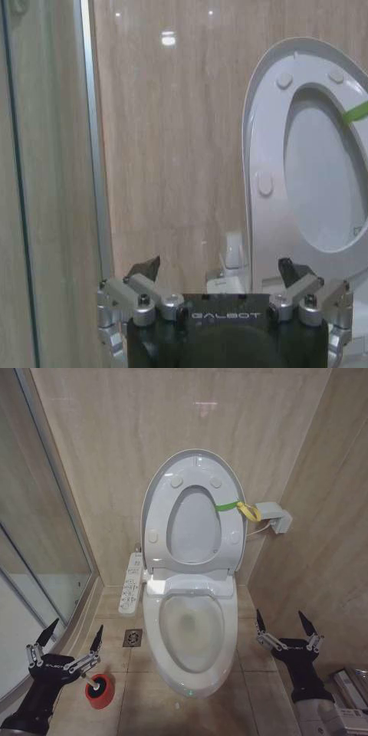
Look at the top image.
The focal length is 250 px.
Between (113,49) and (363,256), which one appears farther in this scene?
(113,49)

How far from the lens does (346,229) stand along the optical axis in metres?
0.604

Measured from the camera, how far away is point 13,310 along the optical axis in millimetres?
451

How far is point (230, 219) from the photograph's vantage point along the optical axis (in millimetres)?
890

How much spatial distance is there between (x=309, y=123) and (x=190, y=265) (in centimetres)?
52.6

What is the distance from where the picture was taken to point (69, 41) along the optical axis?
2.547 ft

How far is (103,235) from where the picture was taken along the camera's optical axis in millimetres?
853

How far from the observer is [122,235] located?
889 millimetres

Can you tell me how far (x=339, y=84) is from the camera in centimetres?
59.6

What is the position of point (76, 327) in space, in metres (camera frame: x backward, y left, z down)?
(-0.746, 0.309, 0.311)

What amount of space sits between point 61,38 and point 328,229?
0.815m

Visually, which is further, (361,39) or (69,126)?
(361,39)

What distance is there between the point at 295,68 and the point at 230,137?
1.033ft

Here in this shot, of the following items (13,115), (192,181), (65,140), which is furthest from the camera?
(192,181)

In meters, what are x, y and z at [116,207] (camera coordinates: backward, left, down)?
(-0.891, 0.235, 0.061)

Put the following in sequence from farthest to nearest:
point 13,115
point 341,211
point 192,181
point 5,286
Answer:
point 192,181 > point 341,211 > point 13,115 > point 5,286

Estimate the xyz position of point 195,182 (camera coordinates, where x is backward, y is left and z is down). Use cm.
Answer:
(-89.0, -4.2, -0.5)

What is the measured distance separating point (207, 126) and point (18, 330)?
2.179ft

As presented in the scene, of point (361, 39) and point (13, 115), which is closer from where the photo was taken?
point (13, 115)

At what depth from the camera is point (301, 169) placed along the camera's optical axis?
24.01 inches

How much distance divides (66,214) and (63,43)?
1.185 ft

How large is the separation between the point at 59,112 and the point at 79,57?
0.240 metres

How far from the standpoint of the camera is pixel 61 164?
2.214 ft
